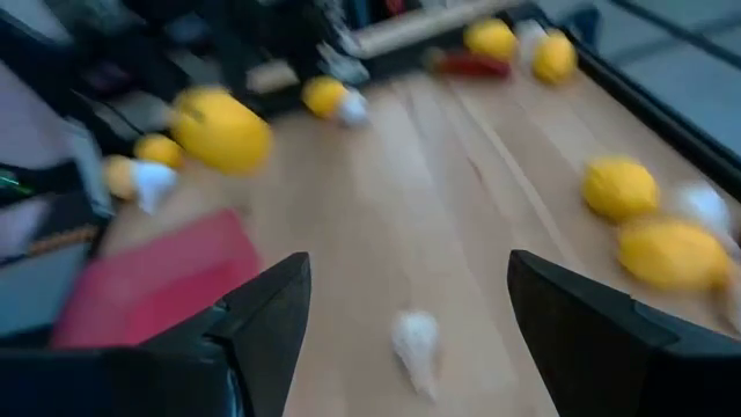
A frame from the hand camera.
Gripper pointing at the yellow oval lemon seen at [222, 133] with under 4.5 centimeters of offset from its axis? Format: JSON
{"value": false}
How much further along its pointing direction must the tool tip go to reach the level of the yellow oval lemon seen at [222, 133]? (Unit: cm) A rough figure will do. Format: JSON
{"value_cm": 14}
